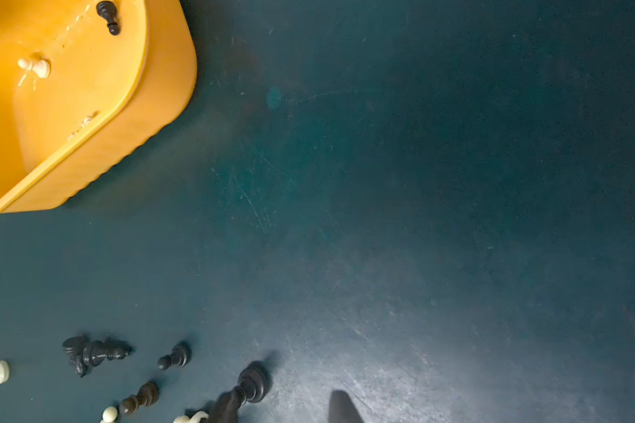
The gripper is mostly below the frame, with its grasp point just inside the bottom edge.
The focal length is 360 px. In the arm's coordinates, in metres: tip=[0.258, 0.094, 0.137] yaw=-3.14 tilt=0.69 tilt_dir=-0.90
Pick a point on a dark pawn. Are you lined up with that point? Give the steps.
Dark pawn: pixel (146, 398)
Where the gripper would land if lowered straight down: (374, 318)
Error right in the image ~ -0.173 m
Error up in the image ~ -0.075 m
Image right, in the arm's axes = (cos(yaw), sin(yaw)) = (cos(-3.14), sin(-3.14)) = (-1.000, -0.002)
Image up, in the arm's axes = (-sin(yaw), cos(yaw)) = (0.002, -1.000)
Move = error right * image right + error up * image up = -0.173 * (-1.000, -0.002) + (-0.075) * (0.002, -1.000) = (0.173, 0.075) m
Goal = tip + move = (0.258, 0.094) + (0.173, 0.075) = (0.431, 0.169) m
Distance to move = sqrt(0.173**2 + 0.075**2) = 0.189 m
Lined up (within 0.02 m)? 0.189 >= 0.02, so no
